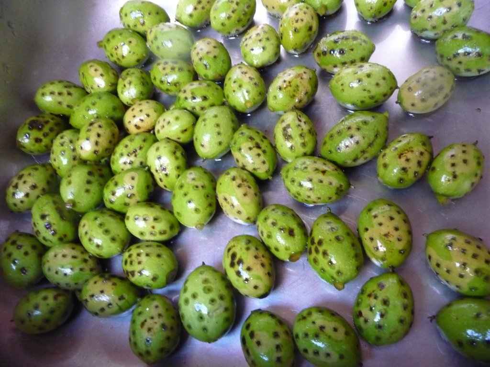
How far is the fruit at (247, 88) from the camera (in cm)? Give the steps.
Edge pixels: (244, 63), (244, 113)
Actual size: about 4.0 cm
Size in pixels = 113 - 63 = 50 px
Focal length: about 400 px
Depth = focal length * actual size / size in pixels = 400 * 4.0 / 50 = 32.0 cm
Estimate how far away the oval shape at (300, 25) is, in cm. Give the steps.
Edge pixels: (298, 2), (298, 54)
Actual size: about 4.4 cm
Size in pixels = 54 - 2 = 52 px
Depth = focal length * actual size / size in pixels = 400 * 4.4 / 52 = 33.8 cm
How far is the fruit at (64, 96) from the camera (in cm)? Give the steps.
Edge pixels: (35, 94), (87, 94)
Actual size: about 4.9 cm
Size in pixels = 87 - 35 = 52 px
Depth = focal length * actual size / size in pixels = 400 * 4.9 / 52 = 37.7 cm
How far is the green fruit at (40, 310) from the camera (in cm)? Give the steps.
Edge pixels: (14, 310), (73, 310)
Actual size: about 4.0 cm
Size in pixels = 73 - 14 = 59 px
Depth = focal length * actual size / size in pixels = 400 * 4.0 / 59 = 27.1 cm
